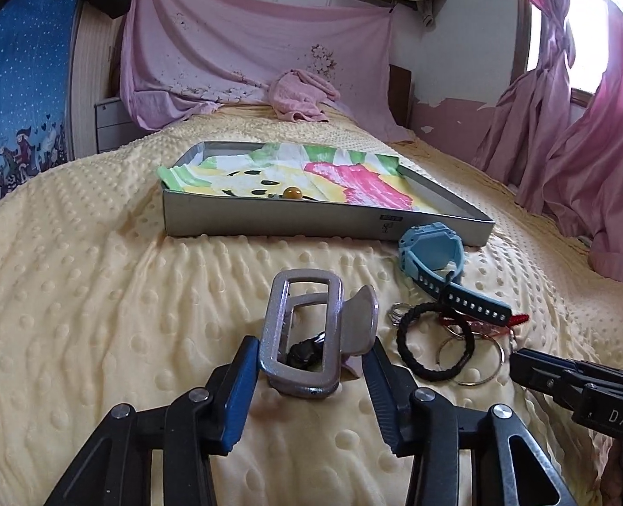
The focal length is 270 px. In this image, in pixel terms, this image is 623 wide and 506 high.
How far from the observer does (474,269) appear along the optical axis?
0.734ft

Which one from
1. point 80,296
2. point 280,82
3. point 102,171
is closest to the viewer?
point 80,296

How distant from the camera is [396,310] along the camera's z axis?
0.167m

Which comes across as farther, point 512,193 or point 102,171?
point 512,193

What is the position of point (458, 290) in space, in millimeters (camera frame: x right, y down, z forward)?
(96, 23, 158)

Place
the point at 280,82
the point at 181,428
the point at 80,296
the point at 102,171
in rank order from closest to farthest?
the point at 181,428, the point at 80,296, the point at 102,171, the point at 280,82

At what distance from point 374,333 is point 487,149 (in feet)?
4.099

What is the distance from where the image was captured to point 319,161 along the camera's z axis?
16.53 inches

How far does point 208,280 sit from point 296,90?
1.247 m

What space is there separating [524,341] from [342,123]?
1.139 m

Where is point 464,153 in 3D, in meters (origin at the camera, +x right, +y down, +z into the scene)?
(0.810, -0.546, 1.219)

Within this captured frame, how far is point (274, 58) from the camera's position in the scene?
129.5cm

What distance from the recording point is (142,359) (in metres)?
0.102

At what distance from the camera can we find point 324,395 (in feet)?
0.360

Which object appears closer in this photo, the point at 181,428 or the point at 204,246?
the point at 181,428

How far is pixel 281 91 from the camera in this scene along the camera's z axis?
111.9 cm

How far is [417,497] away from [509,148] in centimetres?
122.7

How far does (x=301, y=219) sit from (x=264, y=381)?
0.123 m

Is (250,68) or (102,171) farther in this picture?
(250,68)

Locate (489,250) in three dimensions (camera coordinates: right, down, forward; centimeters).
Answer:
(21.6, -0.7, 28.1)

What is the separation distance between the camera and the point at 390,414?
0.071 meters

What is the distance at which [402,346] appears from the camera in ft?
0.455

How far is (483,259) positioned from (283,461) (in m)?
0.262
